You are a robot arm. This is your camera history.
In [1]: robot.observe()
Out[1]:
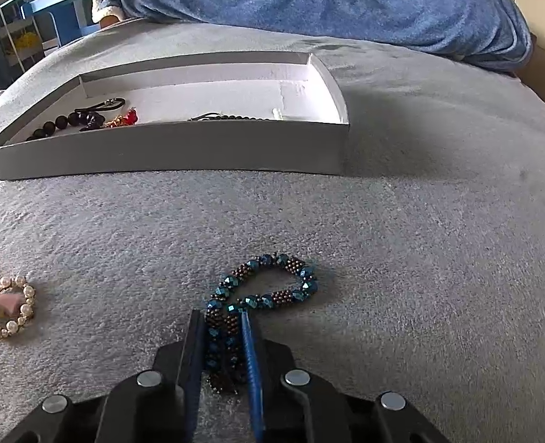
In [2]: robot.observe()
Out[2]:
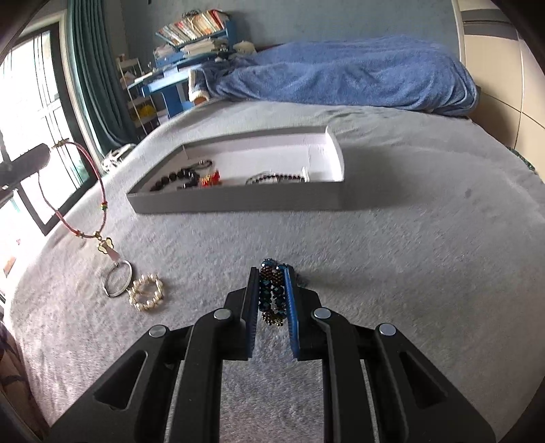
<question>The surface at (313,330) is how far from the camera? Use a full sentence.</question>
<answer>From where the picture was taken, the surface at (313,330) is about 71 mm away.</answer>
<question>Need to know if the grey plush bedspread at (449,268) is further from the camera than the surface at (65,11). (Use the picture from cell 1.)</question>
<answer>no</answer>
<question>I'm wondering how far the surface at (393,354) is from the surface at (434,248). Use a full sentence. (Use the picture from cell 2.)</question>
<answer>The straight-line distance between the surface at (434,248) and the surface at (393,354) is 160 mm.</answer>
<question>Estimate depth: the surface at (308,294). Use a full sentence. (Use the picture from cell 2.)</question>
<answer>From the look of it, the surface at (308,294) is 94 mm from the camera.</answer>
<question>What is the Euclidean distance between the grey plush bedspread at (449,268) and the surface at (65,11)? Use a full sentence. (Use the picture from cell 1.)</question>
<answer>The vector from the grey plush bedspread at (449,268) to the surface at (65,11) has a length of 2129 mm.</answer>
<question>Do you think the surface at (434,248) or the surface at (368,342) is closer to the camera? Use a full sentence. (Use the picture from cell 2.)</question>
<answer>Of the surface at (434,248) and the surface at (368,342), the shallower in depth is the surface at (368,342).</answer>
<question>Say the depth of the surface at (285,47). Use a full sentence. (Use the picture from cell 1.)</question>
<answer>In camera coordinates, the surface at (285,47) has a depth of 476 mm.</answer>
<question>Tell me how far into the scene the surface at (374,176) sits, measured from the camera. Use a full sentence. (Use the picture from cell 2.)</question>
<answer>From the lens, the surface at (374,176) is about 261 mm away.</answer>
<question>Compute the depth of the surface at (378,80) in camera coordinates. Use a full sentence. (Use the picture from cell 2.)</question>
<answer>Along the camera's viewing axis, the surface at (378,80) is 636 mm out.</answer>
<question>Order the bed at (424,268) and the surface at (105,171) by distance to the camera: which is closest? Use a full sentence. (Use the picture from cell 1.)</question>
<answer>Comparing how far the bed at (424,268) and the surface at (105,171) are from the camera, the nearer is the bed at (424,268).</answer>
